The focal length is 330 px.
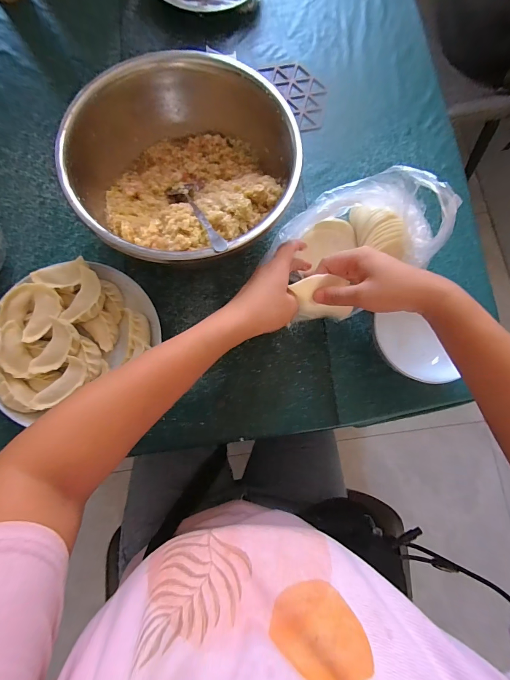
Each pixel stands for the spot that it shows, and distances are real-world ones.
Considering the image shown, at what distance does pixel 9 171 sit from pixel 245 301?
1.342 ft

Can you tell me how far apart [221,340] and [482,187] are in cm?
145.0

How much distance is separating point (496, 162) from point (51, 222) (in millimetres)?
1459

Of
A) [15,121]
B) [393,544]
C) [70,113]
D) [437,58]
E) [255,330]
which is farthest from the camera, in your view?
[437,58]

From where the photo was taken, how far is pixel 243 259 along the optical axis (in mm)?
443

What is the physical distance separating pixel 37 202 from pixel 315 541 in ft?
1.746

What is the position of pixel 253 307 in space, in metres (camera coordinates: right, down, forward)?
(-0.001, -0.031, 0.318)

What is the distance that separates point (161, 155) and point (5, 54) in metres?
0.323

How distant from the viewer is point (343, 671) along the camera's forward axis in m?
0.183

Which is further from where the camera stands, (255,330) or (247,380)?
(247,380)

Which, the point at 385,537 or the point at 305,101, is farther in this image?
the point at 305,101

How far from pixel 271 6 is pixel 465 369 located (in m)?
0.642

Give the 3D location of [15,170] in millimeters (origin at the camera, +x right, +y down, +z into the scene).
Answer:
(-334, -237, 457)

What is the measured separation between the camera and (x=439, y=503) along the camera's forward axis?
109.1 centimetres

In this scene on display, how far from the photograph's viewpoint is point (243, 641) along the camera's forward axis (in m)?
0.200

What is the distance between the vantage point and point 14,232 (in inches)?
17.13

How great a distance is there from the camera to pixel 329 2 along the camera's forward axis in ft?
1.800

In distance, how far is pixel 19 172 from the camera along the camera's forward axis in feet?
1.505

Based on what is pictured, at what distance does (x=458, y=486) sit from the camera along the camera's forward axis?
1.062 m

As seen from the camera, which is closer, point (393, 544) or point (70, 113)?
point (70, 113)

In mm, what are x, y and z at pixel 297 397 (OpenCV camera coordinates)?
(52, 71, 405)

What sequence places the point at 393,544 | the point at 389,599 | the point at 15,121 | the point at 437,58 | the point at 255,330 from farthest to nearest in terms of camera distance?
the point at 437,58 → the point at 15,121 → the point at 393,544 → the point at 255,330 → the point at 389,599

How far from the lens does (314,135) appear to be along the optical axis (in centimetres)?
49.1
